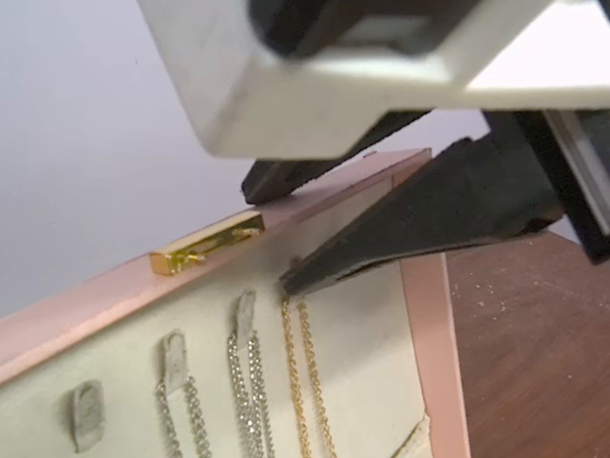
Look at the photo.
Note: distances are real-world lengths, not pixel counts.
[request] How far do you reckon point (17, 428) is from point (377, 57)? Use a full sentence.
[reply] The actual distance between point (17, 428) and point (377, 57) is close to 11.1 cm.
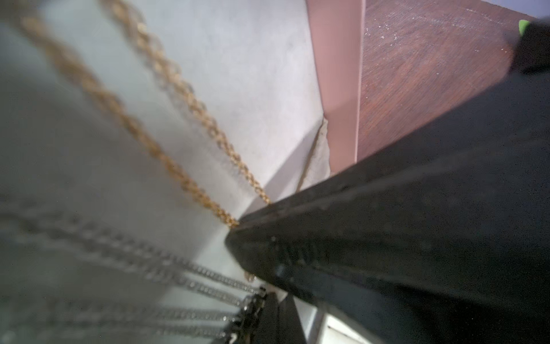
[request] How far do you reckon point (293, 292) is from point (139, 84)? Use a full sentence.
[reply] The actual distance between point (293, 292) and point (139, 84) is close to 7.4 cm.
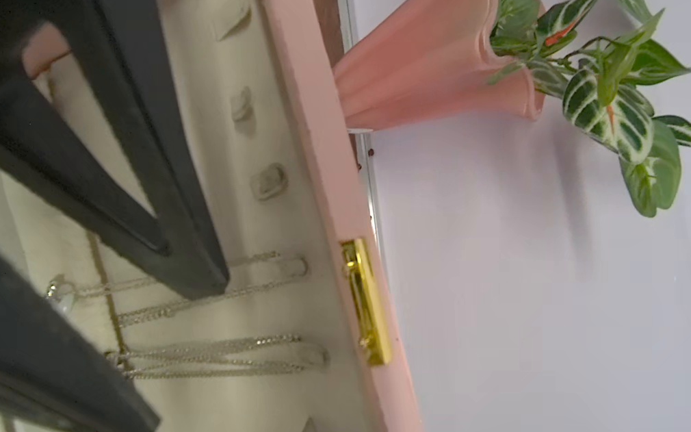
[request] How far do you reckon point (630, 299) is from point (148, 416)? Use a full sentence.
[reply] The actual distance between point (630, 299) and point (148, 416) is close to 39.7 cm.
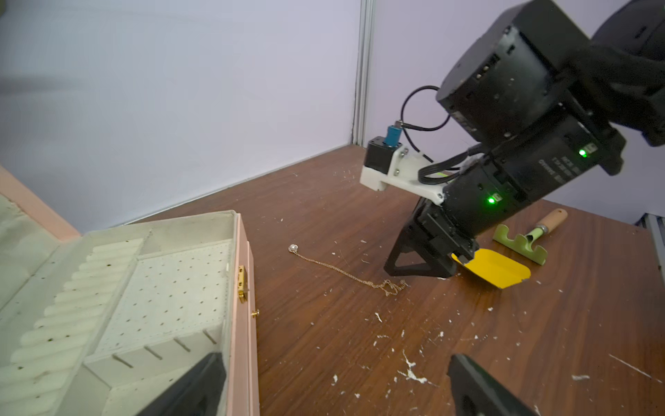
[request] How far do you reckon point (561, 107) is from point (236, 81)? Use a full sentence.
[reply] The actual distance between point (561, 107) and point (236, 81) is close to 53.1 cm.
